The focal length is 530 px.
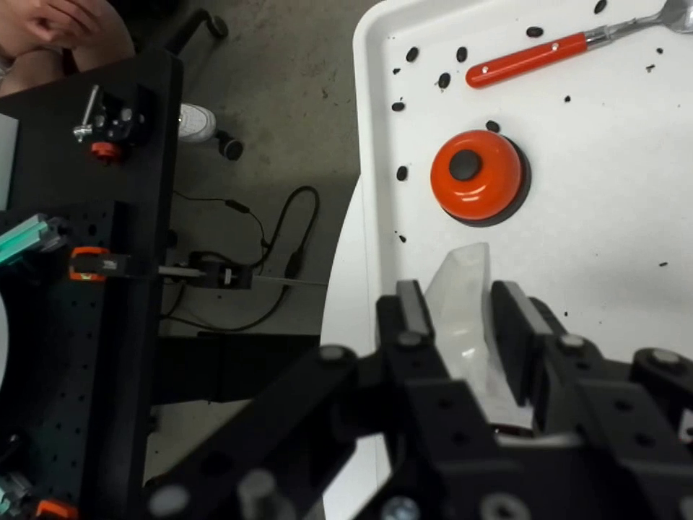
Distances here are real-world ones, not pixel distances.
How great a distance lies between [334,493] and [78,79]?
440mm

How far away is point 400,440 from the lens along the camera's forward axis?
116 mm

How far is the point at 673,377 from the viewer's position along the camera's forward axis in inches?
4.44

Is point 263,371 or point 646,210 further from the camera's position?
point 263,371

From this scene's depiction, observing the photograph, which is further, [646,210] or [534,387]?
[646,210]

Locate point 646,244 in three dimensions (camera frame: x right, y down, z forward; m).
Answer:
(0.196, -0.010, 0.342)

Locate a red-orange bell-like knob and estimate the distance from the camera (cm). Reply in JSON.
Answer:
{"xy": [478, 177], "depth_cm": 36.6}

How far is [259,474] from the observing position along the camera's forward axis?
0.087 m

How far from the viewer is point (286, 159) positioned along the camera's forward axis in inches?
59.14

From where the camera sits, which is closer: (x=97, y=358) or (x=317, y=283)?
(x=97, y=358)

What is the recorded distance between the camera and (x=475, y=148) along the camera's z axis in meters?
0.370

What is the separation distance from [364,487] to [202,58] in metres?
1.626

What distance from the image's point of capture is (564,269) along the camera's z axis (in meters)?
0.366

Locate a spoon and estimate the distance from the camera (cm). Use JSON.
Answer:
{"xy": [530, 62], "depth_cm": 38.4}

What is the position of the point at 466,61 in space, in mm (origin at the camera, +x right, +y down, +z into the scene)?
(96, -159, 420)

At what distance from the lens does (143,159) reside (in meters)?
0.455

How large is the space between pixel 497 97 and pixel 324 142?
107.7 centimetres

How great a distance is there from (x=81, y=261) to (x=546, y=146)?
359 millimetres

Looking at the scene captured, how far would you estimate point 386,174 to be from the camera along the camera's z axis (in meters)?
0.439
